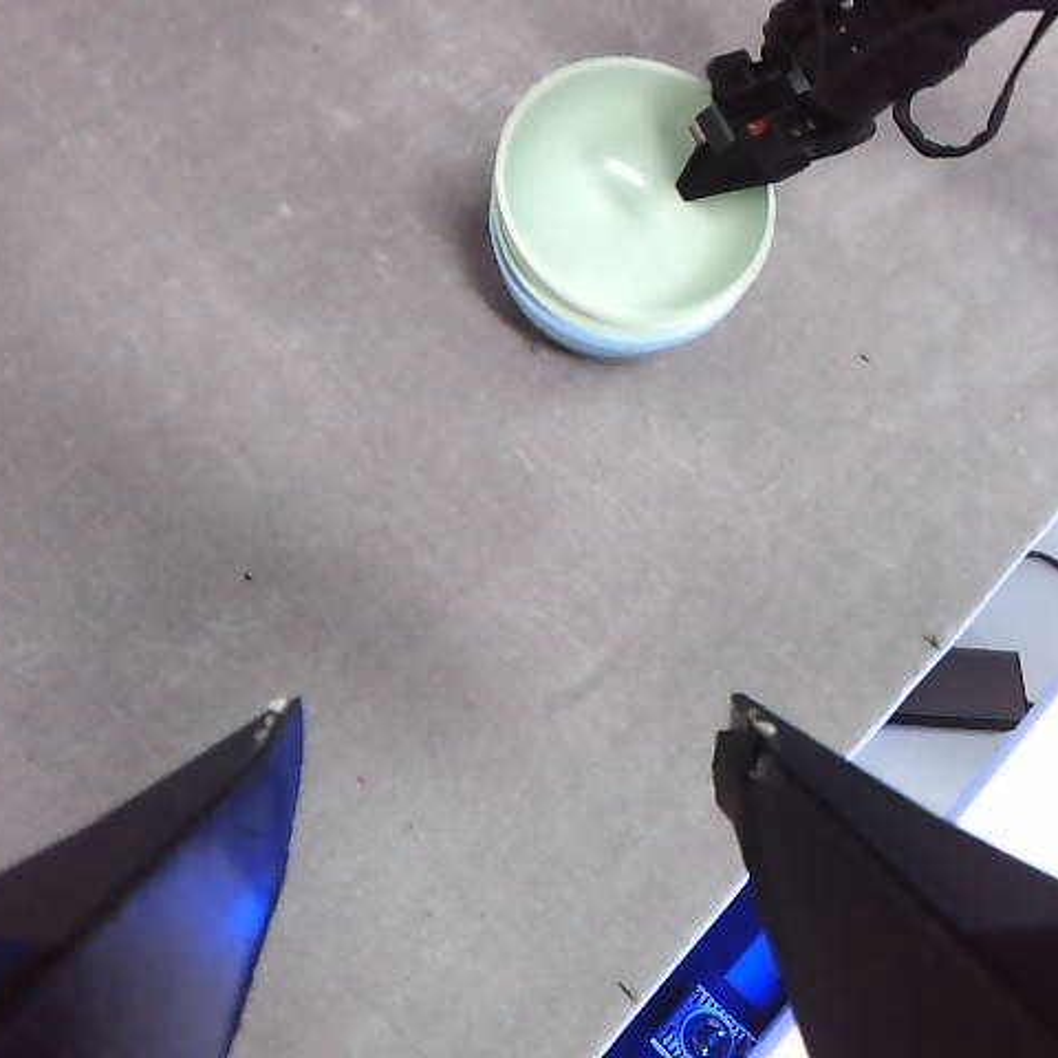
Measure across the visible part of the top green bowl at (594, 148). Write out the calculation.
Physical span ≈ 14.4 cm
Edges: (551, 74), (701, 318)
Apparent span = √((701 - 551)² + (318 - 74)²) = 286 px
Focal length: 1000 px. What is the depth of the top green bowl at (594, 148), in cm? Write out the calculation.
Depth = focal length × physical span / apparent span = 1000 × 14.4 / 286 = 50.3 cm
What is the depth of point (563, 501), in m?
0.505
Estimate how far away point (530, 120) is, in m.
0.498
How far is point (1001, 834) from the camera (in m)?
0.468
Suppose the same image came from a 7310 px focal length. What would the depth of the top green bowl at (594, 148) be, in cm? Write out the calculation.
Depth = focal length × physical span / apparent span = 7310 × 14.4 / 286 = 368.1 cm
